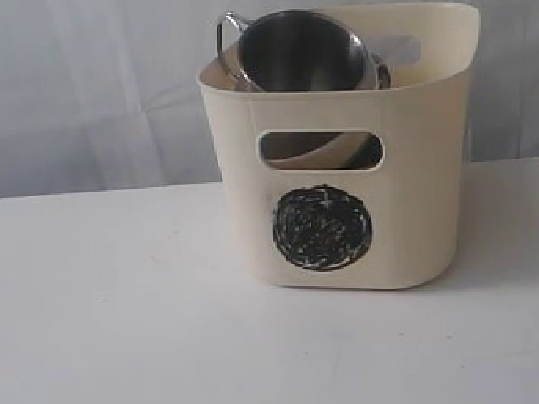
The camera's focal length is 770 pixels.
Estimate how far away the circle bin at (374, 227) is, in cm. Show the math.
True size ≈ 15.7 cm
Edge pixels: (214, 146), (462, 146)
Size in pixels = 462 − 214 = 248 px
Depth = focal length × true size / size in pixels = 770 × 15.7 / 248 = 48.7 cm
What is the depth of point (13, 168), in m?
0.802
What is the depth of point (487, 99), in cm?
75.7
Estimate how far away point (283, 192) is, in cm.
49.0
